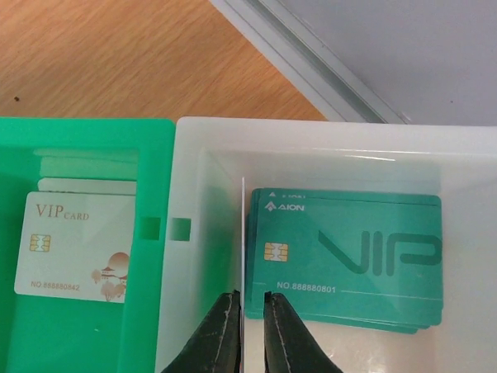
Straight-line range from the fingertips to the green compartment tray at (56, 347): 5.3 inches.
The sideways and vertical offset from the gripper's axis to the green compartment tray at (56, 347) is 4.1 inches to the left and 2.9 inches down.
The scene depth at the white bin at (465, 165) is 3.8 inches.
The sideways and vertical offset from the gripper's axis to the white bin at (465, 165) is 2.5 inches to the right and 1.5 inches up.
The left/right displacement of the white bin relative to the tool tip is 2.5 inches to the right.
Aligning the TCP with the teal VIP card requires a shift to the right.
